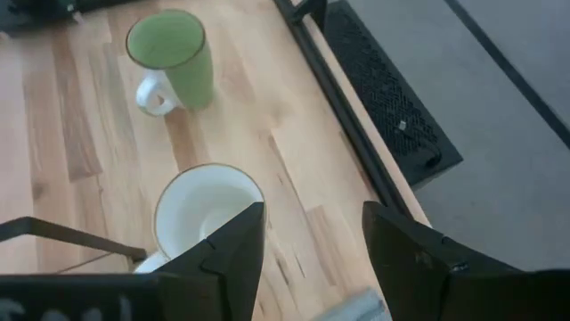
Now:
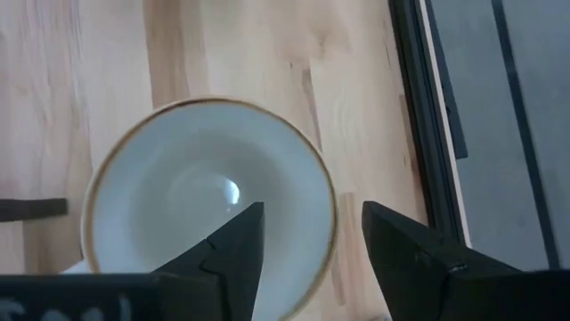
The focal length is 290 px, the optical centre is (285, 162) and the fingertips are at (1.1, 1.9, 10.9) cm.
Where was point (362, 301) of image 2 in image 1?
[348, 282]
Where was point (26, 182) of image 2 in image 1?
[122, 243]
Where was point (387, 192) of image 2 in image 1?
[345, 199]
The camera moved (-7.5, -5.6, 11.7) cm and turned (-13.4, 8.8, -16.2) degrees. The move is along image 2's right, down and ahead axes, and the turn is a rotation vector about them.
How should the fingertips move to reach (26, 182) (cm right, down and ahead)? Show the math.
Match in image 1: (122, 243)
Lens distortion: small
Without the rotation = (122, 243) rotated by (13.4, -8.8, 16.2) degrees = (53, 120)
Parallax in y = 120 - 182 = -62 px
Pixels from centre = 120 - 162 = -42 px
Depth = (focal length * move down - pixels from centre * move ahead) / parallax = (290 * (-5.6) - (-42) * 11.7) / (-62) = (-1624 - (-491.4)) / (-62) = -1132.6 / (-62) = 18.3 cm
Right of the camera: about -16.7 cm
Down from the camera: about 1.3 cm
From the fingertips = (right, down, depth) - fingertips = (-16.7, 1.3, 18.3) - (1.1, 1.9, 10.9) = (-17.8, -0.6, 7.4) cm
Between the fingers? no
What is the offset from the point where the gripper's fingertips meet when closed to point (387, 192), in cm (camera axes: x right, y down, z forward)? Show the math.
Match in image 1: (345, 199)
Lens distortion: small
Without the rotation = (345, 199) rotated by (13.4, -8.8, 16.2) degrees = (297, 140)
Parallax in x = 297 - 387 = -90 px
Pixels from centre = 297 - 285 = 12 px
Depth = (focal length * move right - pixels from centre * move ahead) / parallax = (290 * (-7.5) - 12 * 11.7) / (-90) = (-2175 - 140.4) / (-90) = -2315.4 / (-90) = 25.7 cm
Right of the camera = (x - centre x) * depth / focal length = (387 - 285) * 25.7 / 290 = 9.0 cm
Down from the camera = (y - centre y) * depth / focal length = (192 - 162) * 25.7 / 290 = 2.7 cm
From the fingertips = (right, down, depth) - fingertips = (9.0, 2.7, 25.7) - (1.1, 1.9, 10.9) = (7.9, 0.8, 14.8) cm
Between the fingers? no
